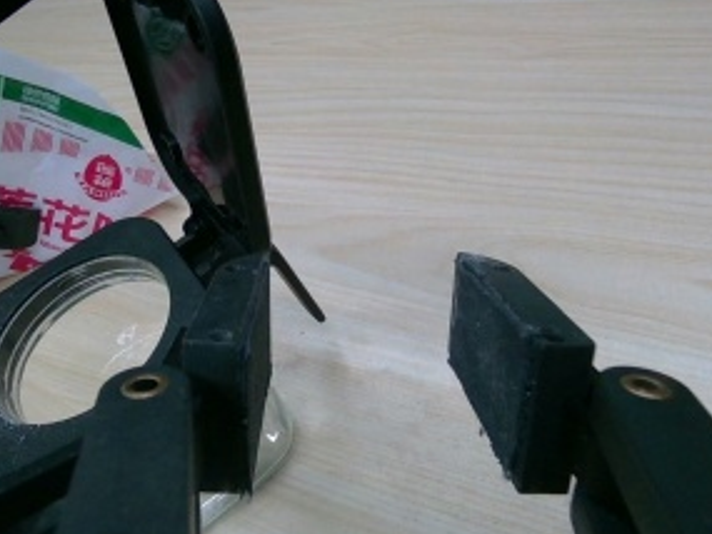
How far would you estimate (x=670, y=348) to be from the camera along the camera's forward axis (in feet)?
0.67

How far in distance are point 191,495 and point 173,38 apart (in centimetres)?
9.7

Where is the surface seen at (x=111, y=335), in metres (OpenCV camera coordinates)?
(-0.119, 0.033, 0.255)

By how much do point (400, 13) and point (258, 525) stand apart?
351mm

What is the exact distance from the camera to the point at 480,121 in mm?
304

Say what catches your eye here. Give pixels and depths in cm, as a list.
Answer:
- jar (73, 338): 25.8 cm

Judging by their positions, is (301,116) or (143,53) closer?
(143,53)

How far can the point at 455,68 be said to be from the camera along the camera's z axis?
1.112 ft

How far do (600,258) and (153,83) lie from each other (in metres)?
0.19

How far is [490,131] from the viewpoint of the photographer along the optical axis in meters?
0.30

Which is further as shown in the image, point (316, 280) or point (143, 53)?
point (316, 280)

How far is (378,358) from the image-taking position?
22.1 cm

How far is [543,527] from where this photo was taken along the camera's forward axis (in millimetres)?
174

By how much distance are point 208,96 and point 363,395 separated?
0.14 meters

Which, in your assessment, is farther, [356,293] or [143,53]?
[356,293]

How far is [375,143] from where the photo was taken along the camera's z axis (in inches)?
12.14

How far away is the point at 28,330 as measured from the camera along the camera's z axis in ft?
0.55

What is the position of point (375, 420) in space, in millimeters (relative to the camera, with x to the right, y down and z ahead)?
(7, 58, 205)
